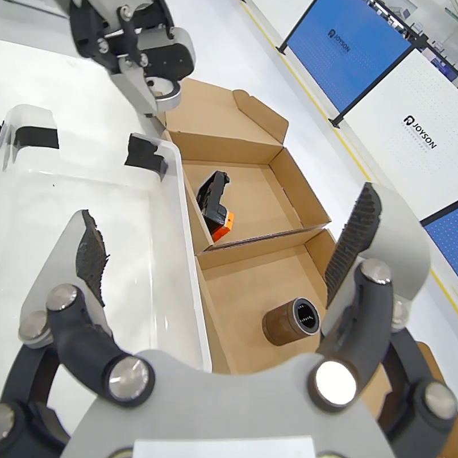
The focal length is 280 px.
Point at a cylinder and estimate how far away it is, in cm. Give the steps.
Pixel: (291, 323)
Opposite edges: (264, 335), (316, 310)
Size in pixels = √((316 − 264)² + (335 − 310)²) = 58 px
Actual size ≈ 8.3 cm
Depth = focal length × actual size ÷ size in pixels = 280 × 8.3 ÷ 58 = 40.1 cm
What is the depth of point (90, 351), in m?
0.07
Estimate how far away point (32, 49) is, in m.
0.48
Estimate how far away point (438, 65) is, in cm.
248.5
